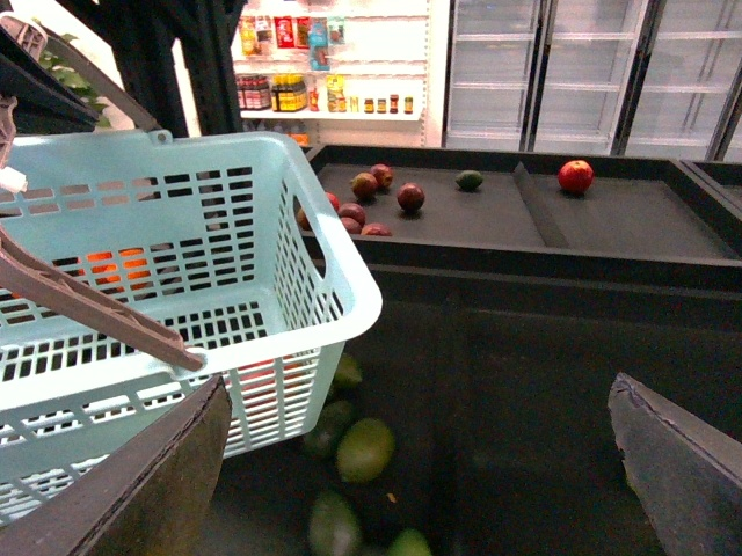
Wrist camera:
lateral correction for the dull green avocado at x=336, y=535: Left.
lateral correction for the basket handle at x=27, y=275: Left.
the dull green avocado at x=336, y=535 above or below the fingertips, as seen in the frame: Below.
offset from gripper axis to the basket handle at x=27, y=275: 154 millimetres to the left; 24 millimetres down.
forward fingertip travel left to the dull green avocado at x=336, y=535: 168 millimetres.
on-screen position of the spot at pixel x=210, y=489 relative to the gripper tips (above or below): Below.
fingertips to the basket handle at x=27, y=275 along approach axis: 93 millimetres.
